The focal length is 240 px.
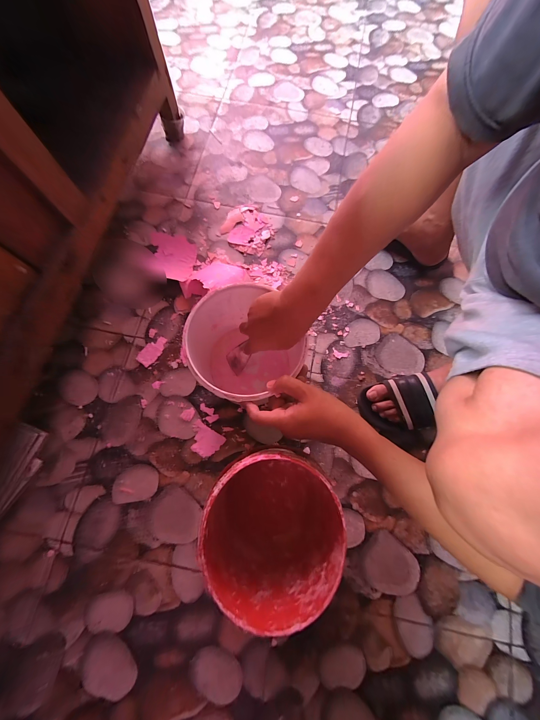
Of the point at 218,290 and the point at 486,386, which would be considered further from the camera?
the point at 218,290

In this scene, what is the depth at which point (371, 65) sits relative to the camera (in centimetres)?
81.5

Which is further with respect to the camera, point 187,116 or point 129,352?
point 187,116

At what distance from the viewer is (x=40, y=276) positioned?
0.40 metres

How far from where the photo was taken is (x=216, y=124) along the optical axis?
0.73 metres

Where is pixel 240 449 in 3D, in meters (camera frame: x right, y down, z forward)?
(-0.059, 0.178, 0.482)

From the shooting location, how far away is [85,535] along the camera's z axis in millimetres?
437

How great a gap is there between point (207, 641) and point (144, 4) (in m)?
1.25

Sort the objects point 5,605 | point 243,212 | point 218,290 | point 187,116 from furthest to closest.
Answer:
point 187,116
point 243,212
point 5,605
point 218,290

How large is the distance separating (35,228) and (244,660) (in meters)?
0.77

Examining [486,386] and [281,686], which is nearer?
[486,386]

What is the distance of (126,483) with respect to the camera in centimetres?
46.3

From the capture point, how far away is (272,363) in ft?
1.67

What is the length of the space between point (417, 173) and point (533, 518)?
29.6 cm

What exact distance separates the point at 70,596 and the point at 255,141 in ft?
3.68

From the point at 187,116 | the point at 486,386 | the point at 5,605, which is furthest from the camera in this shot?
the point at 187,116

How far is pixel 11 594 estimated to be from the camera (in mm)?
413

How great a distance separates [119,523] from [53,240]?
509mm

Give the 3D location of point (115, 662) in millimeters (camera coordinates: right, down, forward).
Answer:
(-251, 492, 392)

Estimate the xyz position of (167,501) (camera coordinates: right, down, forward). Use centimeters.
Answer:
(-19.4, 26.8, 45.5)

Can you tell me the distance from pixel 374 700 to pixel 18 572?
0.63 m

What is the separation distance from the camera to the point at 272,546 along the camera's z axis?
41.7 centimetres

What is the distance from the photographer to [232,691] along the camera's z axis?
38.5 cm
